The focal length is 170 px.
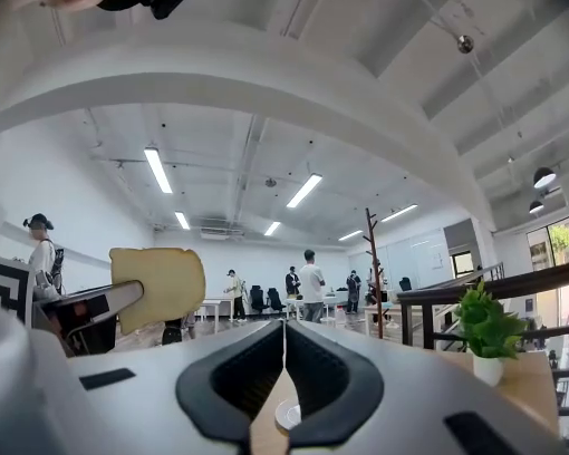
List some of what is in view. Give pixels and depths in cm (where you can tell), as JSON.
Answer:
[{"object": "bread", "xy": [158, 287], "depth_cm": 18.4}, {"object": "plate", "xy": [288, 414]}]

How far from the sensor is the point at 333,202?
5.211 metres

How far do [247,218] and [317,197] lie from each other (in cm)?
253.7

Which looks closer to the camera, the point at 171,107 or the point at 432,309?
the point at 432,309

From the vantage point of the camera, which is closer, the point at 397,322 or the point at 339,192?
the point at 397,322

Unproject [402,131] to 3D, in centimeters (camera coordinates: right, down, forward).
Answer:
(119.7, -100.7, 139.9)

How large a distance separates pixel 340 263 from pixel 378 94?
18.814ft

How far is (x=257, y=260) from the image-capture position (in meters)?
6.179

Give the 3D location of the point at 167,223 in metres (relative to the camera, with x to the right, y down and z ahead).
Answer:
(-3.998, -0.178, 5.108)

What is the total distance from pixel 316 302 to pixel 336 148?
9.802 feet

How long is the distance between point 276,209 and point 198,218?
8.817 feet

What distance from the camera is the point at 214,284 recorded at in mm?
5444

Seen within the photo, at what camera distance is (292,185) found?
434.4 cm

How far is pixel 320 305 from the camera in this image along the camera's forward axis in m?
2.723

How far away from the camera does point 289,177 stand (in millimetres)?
4057

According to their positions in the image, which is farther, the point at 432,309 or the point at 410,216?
the point at 410,216

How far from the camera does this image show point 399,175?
12.910ft

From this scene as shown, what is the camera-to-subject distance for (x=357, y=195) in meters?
4.891
